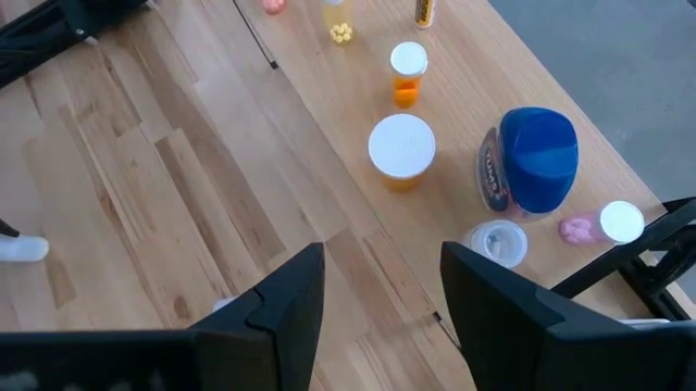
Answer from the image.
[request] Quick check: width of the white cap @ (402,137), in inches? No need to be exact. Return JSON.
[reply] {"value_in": 2}
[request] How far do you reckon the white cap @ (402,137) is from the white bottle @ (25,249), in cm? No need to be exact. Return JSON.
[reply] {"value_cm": 51}
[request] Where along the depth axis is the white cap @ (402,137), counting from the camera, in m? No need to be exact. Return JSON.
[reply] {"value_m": 0.24}
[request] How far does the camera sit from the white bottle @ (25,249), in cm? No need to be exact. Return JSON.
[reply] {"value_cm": 44}
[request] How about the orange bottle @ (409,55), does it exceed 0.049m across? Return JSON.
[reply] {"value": false}
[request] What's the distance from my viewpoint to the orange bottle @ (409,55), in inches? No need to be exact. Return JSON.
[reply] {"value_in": 10}
